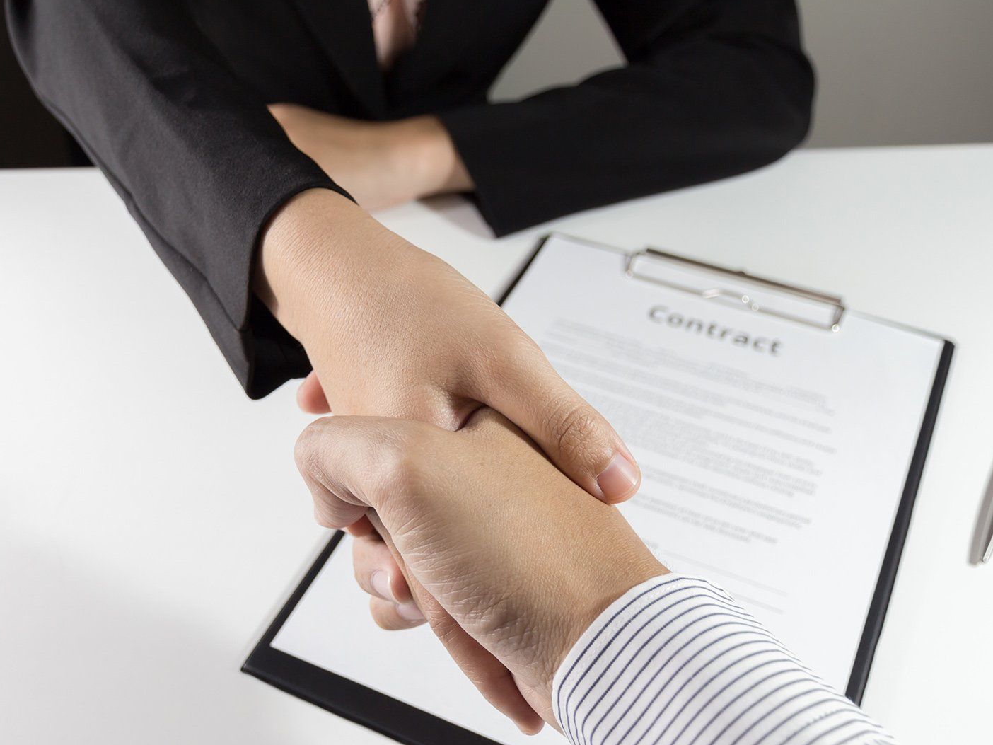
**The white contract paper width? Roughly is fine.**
245 mm, roughly.

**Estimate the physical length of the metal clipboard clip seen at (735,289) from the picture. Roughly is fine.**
Looks like 122 mm.

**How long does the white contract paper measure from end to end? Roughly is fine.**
It measures roughly 345 mm.

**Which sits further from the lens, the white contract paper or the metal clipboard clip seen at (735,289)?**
The metal clipboard clip is further away.

